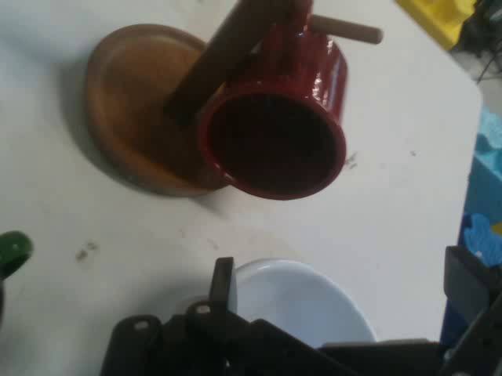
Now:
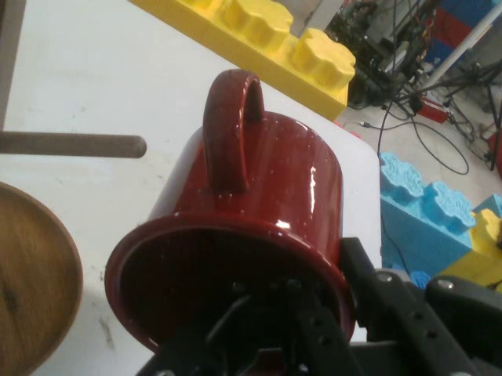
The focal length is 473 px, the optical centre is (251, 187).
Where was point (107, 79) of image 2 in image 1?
out of view
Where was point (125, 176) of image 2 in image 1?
hidden
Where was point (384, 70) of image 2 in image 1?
[490, 17]
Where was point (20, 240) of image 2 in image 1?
hidden
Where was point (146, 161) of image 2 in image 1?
hidden
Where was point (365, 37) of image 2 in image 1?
out of view
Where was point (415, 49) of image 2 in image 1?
out of view
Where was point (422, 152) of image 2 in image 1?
out of view
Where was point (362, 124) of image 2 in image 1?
hidden
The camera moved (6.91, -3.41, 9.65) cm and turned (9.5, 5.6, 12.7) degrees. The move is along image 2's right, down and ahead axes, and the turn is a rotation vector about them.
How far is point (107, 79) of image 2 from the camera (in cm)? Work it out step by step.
Match in image 1: out of view, so can't triangulate
Depth by eye ≈ 47.1 cm
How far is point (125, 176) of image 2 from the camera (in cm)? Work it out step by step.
Match in image 1: hidden, so can't triangulate
Depth by eye ≈ 40.2 cm
